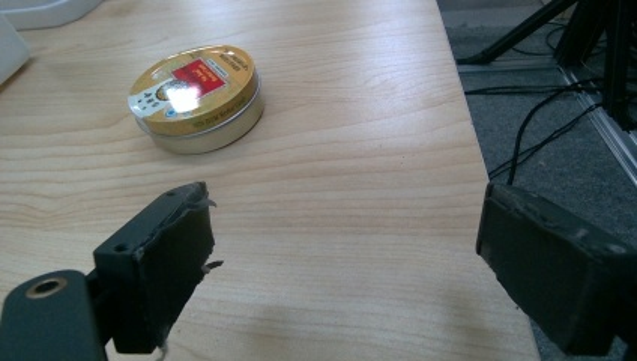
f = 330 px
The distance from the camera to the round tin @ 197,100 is 6.4 in.
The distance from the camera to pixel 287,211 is 5.6 in.
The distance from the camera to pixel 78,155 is 7.3 in.
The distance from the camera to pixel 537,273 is 2.8 in.
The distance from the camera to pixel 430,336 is 4.1 in.
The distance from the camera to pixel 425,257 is 4.8 in.
